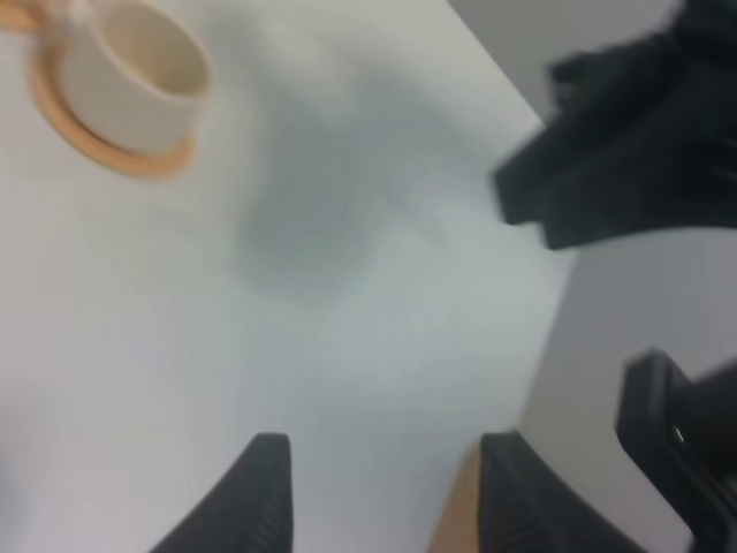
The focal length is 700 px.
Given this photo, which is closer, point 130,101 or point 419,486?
point 130,101

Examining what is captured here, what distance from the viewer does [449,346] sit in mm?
425

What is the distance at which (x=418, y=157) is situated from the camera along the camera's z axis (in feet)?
1.650

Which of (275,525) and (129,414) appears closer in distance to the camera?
(275,525)

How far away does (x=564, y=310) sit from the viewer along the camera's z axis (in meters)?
0.561

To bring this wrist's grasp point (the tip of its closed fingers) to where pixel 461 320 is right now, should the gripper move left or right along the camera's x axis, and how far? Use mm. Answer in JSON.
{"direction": "right", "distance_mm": 52}

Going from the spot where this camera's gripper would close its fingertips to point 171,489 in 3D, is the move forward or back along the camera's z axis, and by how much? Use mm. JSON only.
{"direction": "forward", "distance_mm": 133}

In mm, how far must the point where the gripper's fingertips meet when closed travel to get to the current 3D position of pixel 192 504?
163

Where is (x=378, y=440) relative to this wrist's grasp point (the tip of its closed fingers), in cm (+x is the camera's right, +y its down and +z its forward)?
(-0.2, 4.9, 22.2)

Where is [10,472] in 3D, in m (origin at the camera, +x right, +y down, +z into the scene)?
(-0.113, 0.060, 0.220)

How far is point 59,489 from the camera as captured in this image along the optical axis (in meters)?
0.228

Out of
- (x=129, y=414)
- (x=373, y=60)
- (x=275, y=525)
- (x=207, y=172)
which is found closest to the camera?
(x=275, y=525)

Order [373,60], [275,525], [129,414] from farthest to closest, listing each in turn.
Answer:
[373,60] → [129,414] → [275,525]

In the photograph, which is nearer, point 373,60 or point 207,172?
point 207,172

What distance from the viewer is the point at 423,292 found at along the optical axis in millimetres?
430

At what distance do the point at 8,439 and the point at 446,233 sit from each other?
1.042 feet

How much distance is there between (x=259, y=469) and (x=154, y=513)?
166 mm

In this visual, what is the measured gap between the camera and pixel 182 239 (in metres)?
0.311

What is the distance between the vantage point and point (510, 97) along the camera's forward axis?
687 mm

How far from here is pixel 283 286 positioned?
0.345m

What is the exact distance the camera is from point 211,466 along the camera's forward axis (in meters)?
0.273

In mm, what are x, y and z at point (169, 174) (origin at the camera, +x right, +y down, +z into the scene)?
(-94, -49, 322)

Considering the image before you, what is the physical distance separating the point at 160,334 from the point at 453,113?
36.8 centimetres

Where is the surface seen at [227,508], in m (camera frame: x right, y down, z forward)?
(-0.019, 0.030, 0.093)

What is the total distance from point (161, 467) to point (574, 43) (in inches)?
22.51

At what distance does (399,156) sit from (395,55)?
0.110 m

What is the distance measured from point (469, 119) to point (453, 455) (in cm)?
31.7
